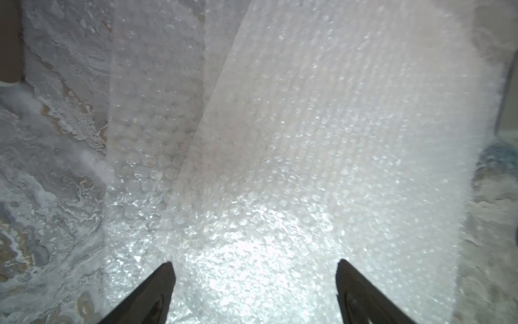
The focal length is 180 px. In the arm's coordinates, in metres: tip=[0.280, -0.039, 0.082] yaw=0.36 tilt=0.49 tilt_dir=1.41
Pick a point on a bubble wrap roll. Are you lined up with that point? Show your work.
Bubble wrap roll: at (328, 168)
Going straight down, the gripper lands at: (235, 223)
Offset right in the image ≈ 0.090 m
Offset up in the image ≈ 0.044 m
Image right, in the arm's axes = (cos(yaw), sin(yaw)) = (cos(0.36), sin(0.36)) = (0.936, 0.352)
Image up, in the arm's axes = (-sin(yaw), cos(yaw)) = (-0.352, 0.936)
Move = offset right × image right + offset up × image up = 0.090 × (0.936, 0.352) + 0.044 × (-0.352, 0.936) = (0.069, 0.073) m
Target = tip + move = (0.280, -0.039) + (0.069, 0.073) = (0.349, 0.034) m
Distance to move = √(0.069² + 0.073²) = 0.100 m
Lined up (within 0.02 m)? 0.100 ≥ 0.02, so no
